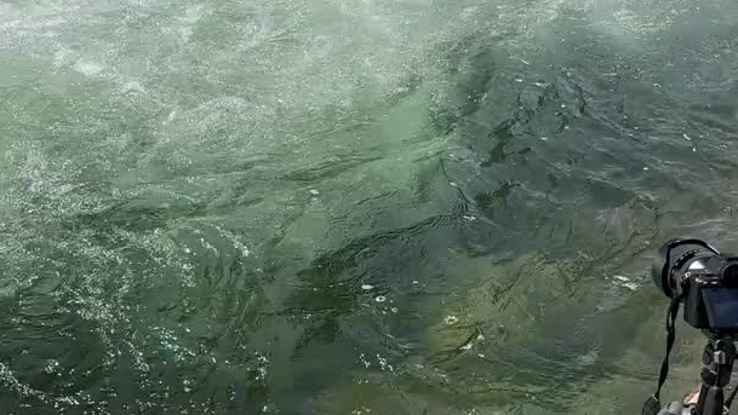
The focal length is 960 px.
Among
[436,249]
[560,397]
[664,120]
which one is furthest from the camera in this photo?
[664,120]

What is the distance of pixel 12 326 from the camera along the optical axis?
5.04 meters

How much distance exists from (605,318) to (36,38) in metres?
4.66

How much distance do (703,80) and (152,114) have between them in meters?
4.07

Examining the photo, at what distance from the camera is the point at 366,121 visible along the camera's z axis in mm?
6664

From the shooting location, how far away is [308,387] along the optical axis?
15.9ft

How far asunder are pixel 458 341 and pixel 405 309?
37 cm

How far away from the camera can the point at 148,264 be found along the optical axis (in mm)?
5461

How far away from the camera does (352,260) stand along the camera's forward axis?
18.4 feet

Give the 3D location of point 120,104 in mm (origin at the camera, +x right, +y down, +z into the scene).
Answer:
(-1720, -713, 6604)

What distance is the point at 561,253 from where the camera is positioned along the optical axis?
18.8 feet

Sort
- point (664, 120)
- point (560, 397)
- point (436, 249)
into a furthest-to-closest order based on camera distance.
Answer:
point (664, 120) > point (436, 249) > point (560, 397)

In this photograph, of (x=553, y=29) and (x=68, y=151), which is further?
(x=553, y=29)

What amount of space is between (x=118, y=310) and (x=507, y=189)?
2.57 metres

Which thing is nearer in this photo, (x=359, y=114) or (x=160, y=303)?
(x=160, y=303)

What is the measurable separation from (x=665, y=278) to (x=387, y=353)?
232cm

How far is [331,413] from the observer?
15.4ft

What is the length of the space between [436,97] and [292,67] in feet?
3.58

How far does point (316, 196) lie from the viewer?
6.03 meters

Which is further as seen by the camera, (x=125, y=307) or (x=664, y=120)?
(x=664, y=120)

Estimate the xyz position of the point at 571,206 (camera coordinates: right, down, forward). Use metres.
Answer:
(1.28, -0.01, 6.08)

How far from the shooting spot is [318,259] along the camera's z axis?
18.4ft

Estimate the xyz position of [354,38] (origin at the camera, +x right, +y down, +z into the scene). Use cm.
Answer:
(-11, -132, 743)
